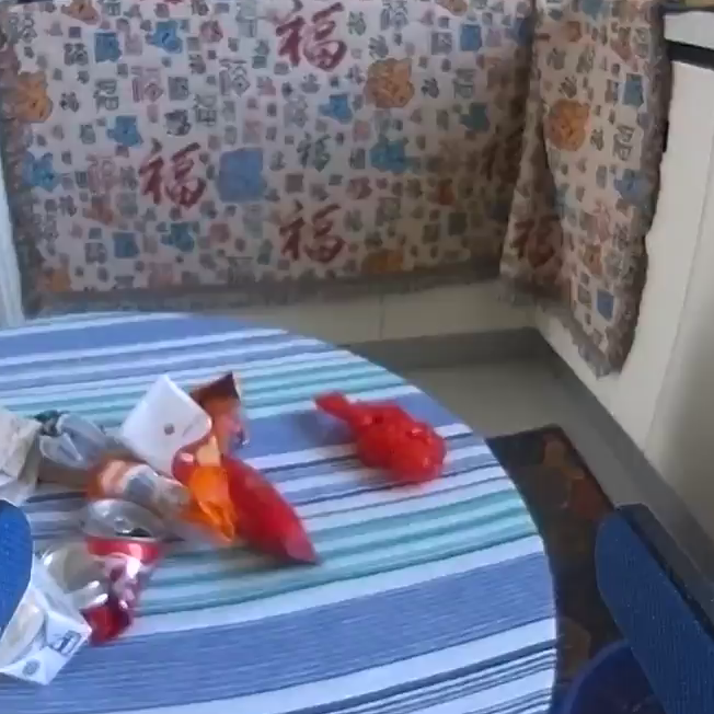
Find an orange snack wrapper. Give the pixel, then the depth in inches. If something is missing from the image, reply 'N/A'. (x=210, y=498), 15 inches
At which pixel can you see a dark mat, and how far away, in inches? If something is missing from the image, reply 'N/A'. (x=555, y=490), 44 inches
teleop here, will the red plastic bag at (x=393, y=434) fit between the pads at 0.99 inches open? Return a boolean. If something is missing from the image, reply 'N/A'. false
